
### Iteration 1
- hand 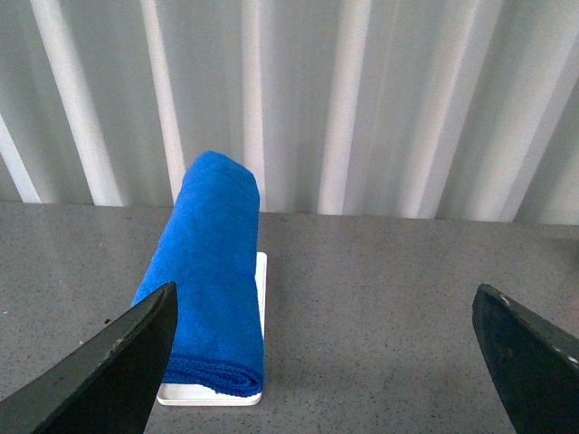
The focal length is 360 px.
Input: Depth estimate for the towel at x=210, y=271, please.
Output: 29.9cm
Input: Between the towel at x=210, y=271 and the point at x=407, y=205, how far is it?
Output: 48.4cm
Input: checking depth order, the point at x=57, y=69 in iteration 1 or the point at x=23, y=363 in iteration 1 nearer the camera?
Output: The point at x=23, y=363 in iteration 1

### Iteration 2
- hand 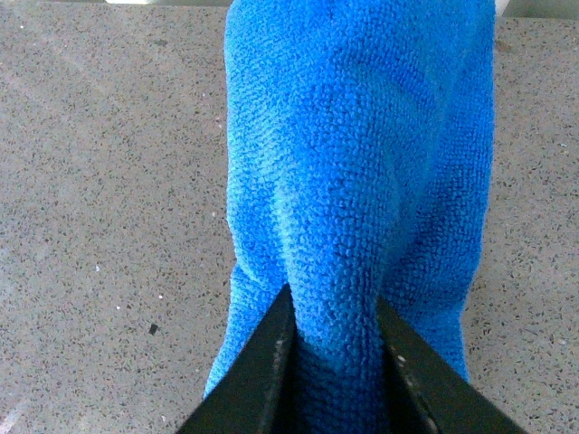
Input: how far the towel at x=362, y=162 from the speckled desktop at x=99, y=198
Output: 26.3cm
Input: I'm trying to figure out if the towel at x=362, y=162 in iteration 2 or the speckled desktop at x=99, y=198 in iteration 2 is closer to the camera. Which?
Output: The towel
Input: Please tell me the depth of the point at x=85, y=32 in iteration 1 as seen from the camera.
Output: 51.3cm
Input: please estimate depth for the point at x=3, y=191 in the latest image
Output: 30.4cm
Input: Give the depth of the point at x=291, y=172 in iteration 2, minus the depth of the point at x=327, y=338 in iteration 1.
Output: -34.2cm
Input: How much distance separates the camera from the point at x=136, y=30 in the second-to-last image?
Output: 51.8cm
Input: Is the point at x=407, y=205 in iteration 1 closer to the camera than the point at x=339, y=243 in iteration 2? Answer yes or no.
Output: No
